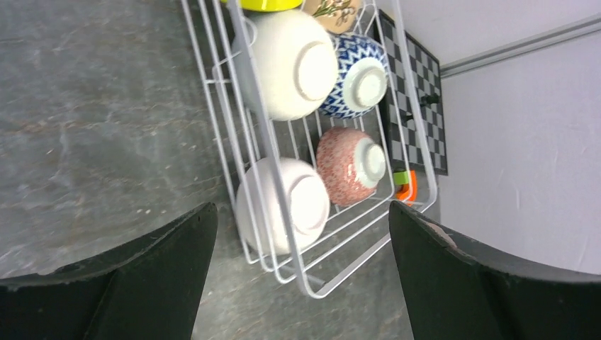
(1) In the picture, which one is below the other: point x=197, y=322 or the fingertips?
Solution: point x=197, y=322
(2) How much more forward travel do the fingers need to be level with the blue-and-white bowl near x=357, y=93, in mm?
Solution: 228 mm
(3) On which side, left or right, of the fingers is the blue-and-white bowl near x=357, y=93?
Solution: right
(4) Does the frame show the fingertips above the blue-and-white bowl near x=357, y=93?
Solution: no
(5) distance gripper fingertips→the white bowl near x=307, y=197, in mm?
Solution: 160 mm
